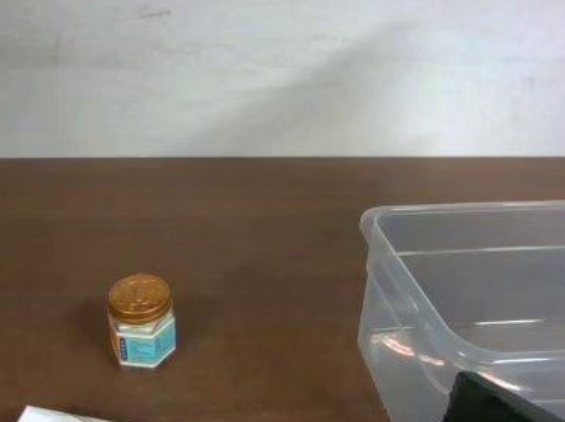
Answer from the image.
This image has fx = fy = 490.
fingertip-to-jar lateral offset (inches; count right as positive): -1.8
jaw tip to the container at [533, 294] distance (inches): 13.6
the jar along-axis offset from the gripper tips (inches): 7.4
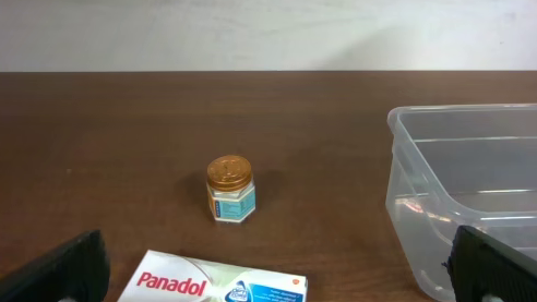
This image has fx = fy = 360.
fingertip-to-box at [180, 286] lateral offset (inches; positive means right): -2.7
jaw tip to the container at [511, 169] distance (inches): 13.6
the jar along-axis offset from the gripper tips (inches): 7.4
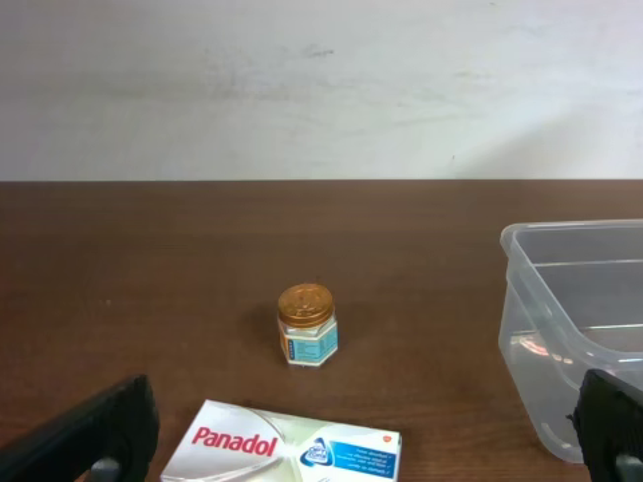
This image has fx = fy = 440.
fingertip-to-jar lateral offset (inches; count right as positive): -1.8
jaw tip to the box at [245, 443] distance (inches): 6.9
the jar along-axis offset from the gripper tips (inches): 7.4
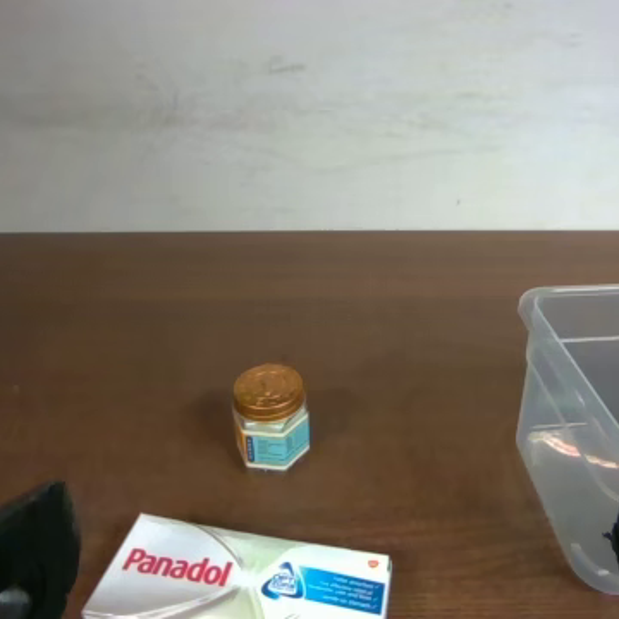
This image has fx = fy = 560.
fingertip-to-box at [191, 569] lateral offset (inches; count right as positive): -2.7
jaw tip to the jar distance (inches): 8.6
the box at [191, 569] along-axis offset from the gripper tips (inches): 3.7
